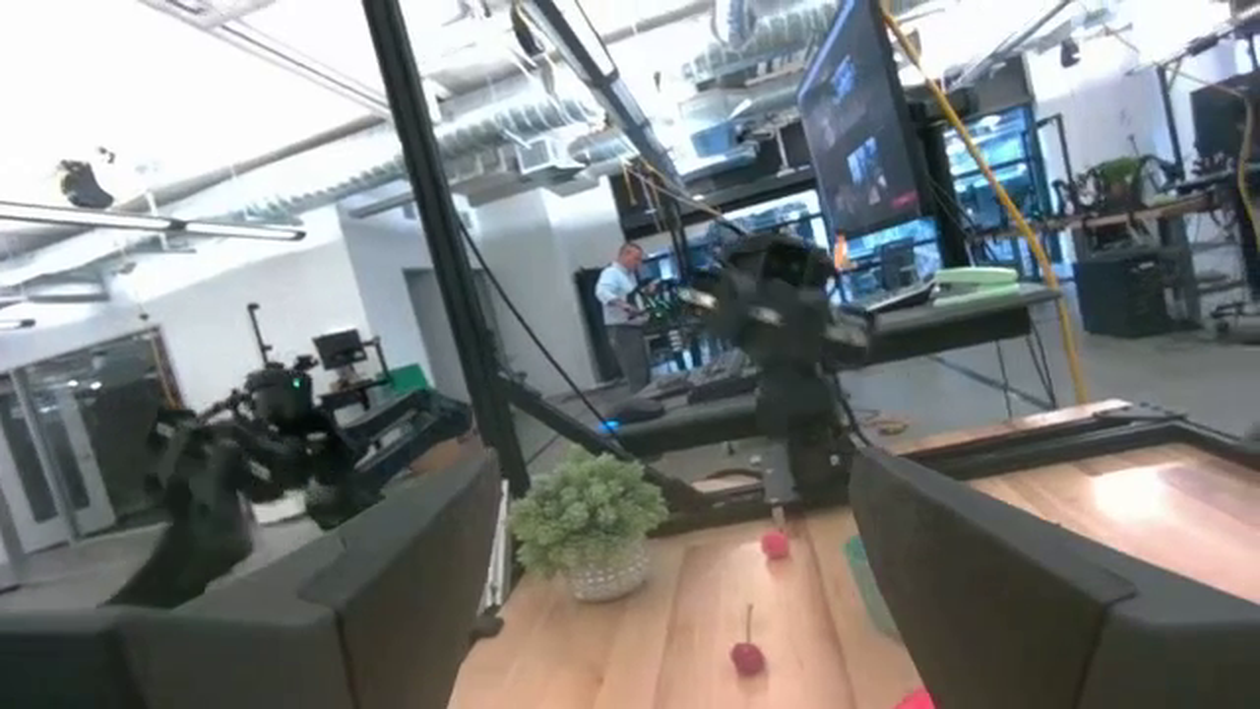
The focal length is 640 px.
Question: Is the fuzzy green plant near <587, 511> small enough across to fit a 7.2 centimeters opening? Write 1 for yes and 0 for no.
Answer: 0

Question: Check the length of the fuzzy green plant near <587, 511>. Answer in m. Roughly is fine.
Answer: 0.15 meters

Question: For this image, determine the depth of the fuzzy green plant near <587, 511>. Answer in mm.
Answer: 593 millimeters

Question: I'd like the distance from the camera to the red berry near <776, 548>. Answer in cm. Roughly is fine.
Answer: 63 centimeters

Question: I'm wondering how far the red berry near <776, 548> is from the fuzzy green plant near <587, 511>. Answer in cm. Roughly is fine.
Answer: 19 centimeters

